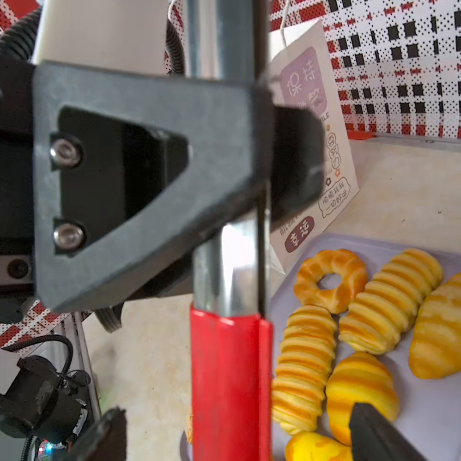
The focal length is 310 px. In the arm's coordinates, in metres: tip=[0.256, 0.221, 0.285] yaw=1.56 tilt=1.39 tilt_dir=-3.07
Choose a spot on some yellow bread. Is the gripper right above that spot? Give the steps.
Yellow bread: at (458, 320)
Spot straight below the gripper: below the image
Offset right in the image ≈ 0.143 m
Offset up in the image ≈ 0.158 m
Image right, in the arm's axes = (cos(yaw), sin(yaw)) = (cos(1.56), sin(1.56)) = (0.011, 1.000)
Image up, in the arm's axes = (-sin(yaw), cos(yaw)) = (-1.000, 0.011)
Move = offset right · image right + offset up · image up = 0.143 · (0.011, 1.000) + 0.158 · (-1.000, 0.011) = (-0.156, 0.145) m
Goal = tip + move = (0.256, 0.221) + (-0.156, 0.145) = (0.100, 0.366) m
Distance to move = √((-0.156)² + 0.145²) = 0.213 m
Lined up (within 0.02 m)? 0.213 ≥ 0.02, so no
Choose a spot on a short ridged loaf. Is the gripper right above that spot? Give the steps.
Short ridged loaf: at (385, 308)
Spot straight below the gripper: below the image
Offset right in the image ≈ 0.087 m
Offset up in the image ≈ 0.199 m
Image right, in the arm's axes = (cos(yaw), sin(yaw)) = (cos(1.56), sin(1.56)) = (0.011, 1.000)
Image up, in the arm's axes = (-sin(yaw), cos(yaw)) = (-1.000, 0.011)
Move = offset right · image right + offset up · image up = 0.087 · (0.011, 1.000) + 0.199 · (-1.000, 0.011) = (-0.198, 0.089) m
Goal = tip + move = (0.256, 0.221) + (-0.198, 0.089) = (0.058, 0.310) m
Distance to move = √((-0.198)² + 0.089²) = 0.217 m
Lined up (within 0.02 m)? 0.217 ≥ 0.02, so no
